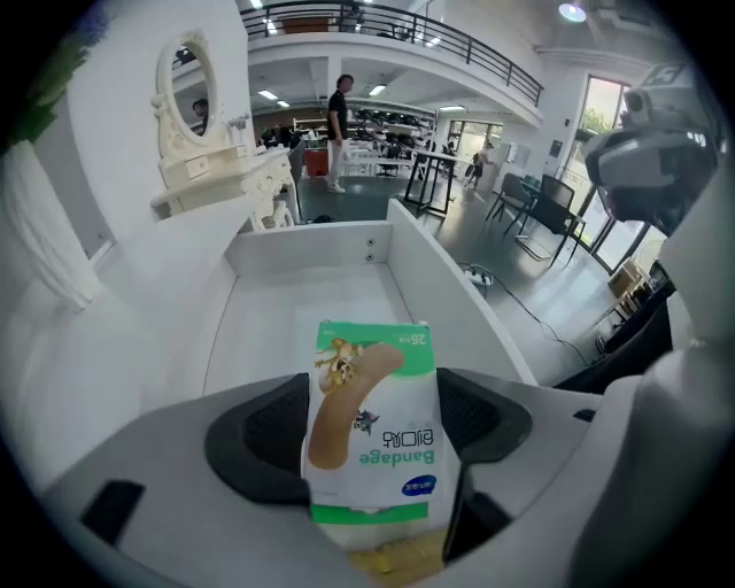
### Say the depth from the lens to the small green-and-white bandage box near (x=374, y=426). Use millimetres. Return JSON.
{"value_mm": 74}

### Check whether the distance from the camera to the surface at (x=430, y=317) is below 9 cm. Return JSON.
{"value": false}

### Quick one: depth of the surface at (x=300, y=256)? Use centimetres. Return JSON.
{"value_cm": 28.1}

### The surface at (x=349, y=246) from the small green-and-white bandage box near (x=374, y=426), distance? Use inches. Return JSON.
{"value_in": 10.4}

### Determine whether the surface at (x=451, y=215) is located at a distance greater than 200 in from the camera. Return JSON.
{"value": false}

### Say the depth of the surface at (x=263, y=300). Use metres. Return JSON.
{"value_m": 0.250}

